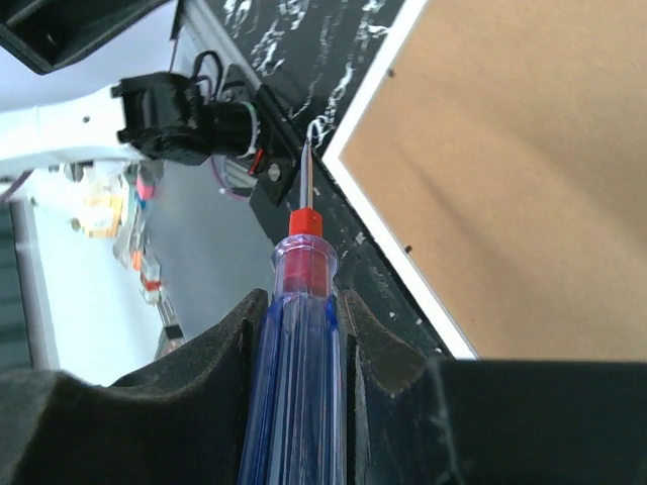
between the point at (484, 146) and the point at (334, 444) which is further from camera
Answer:
the point at (484, 146)
How far from the camera would you say the point at (208, 269) is? No need to be exact. Spell it out.
Answer:
sixty-nine centimetres
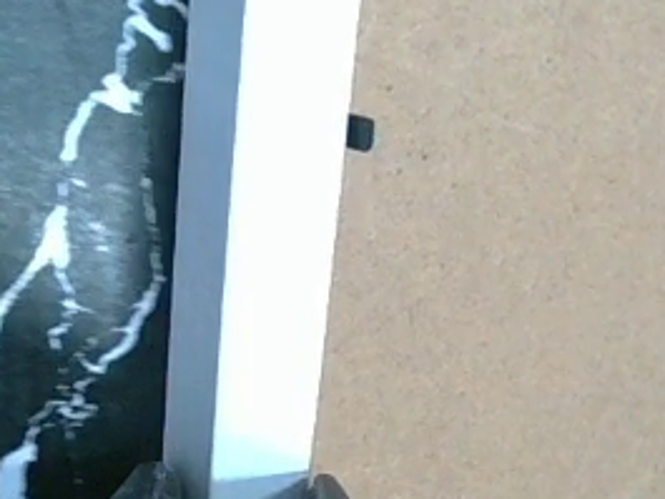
between the point at (58, 279) and the point at (402, 349) which is further from camera
Answer:
the point at (402, 349)
How far from the camera would you say the point at (224, 224) is? No need to be exact. Spell it out.
Answer:
thirteen centimetres
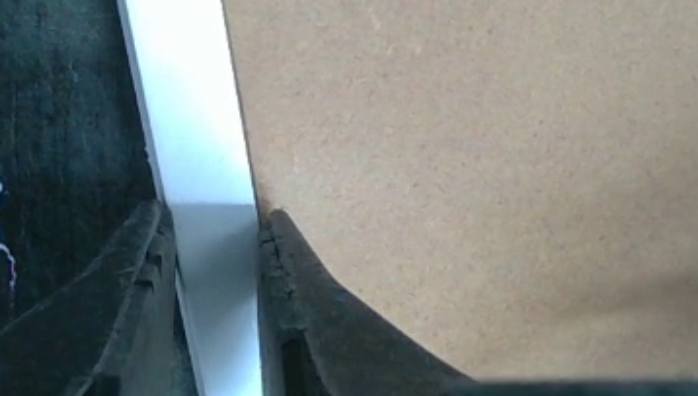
between the point at (394, 77) and the point at (613, 309) which is further from camera
Answer:
the point at (613, 309)
How far from the camera would you say the point at (424, 116) is? No need to be exact. Spell it out.
Answer:
sixteen centimetres
